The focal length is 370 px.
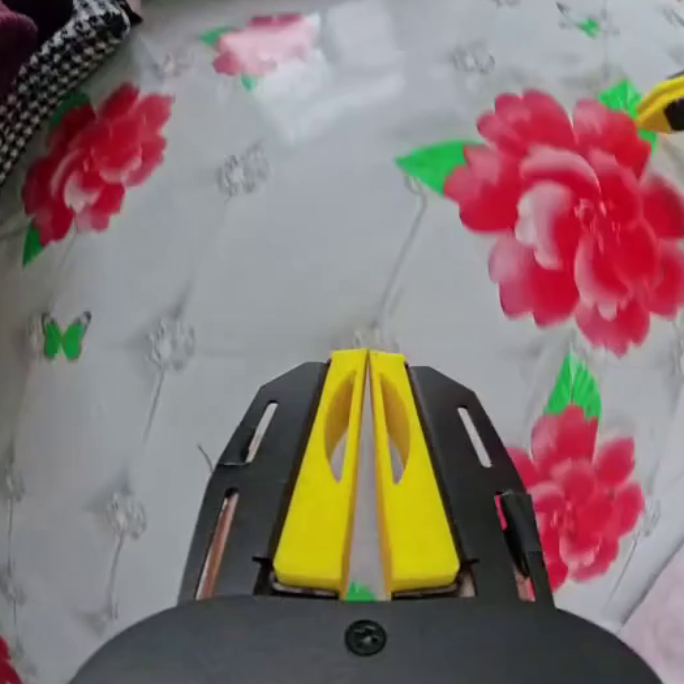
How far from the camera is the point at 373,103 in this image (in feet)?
0.724

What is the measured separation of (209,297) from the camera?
0.214 metres

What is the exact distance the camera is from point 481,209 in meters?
0.210

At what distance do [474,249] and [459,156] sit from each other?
6.5cm

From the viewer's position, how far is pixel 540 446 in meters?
0.197

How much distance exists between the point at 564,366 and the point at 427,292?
9.8 centimetres

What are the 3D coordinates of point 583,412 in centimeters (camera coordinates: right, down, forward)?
(15.1, 4.4, 19.6)

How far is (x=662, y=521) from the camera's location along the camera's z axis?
184 mm

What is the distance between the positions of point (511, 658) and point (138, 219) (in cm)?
27.8

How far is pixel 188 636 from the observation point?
0.144 ft

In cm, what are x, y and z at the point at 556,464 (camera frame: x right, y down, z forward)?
(13.3, 7.6, 19.5)

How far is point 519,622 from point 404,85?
0.289 m

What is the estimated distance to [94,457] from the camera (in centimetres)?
21.0

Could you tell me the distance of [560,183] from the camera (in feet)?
0.686

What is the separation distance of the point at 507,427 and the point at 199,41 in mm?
374

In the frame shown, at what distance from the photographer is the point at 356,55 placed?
0.741 ft

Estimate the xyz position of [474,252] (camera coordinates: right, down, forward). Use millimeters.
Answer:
(79, -55, 208)

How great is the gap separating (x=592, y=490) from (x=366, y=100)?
0.302 meters
